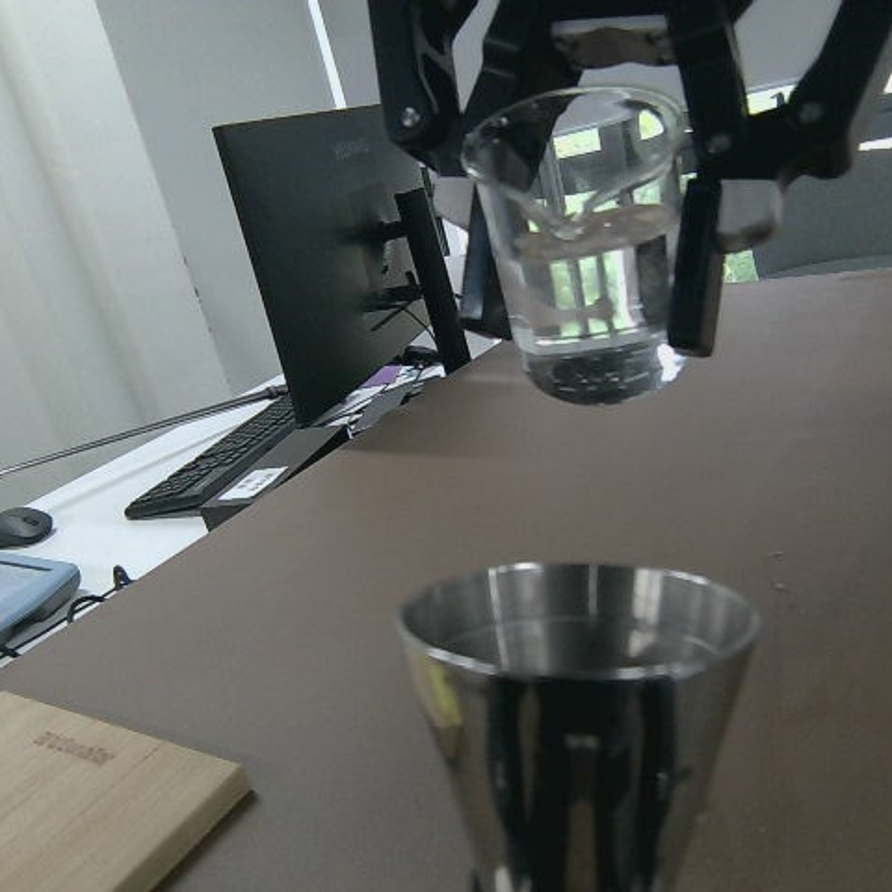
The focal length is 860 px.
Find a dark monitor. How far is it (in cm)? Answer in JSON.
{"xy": [316, 181], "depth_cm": 100.4}
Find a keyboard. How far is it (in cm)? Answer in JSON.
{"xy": [216, 469], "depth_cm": 121.8}
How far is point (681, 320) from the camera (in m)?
0.202
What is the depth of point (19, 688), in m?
0.613
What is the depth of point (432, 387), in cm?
109.4
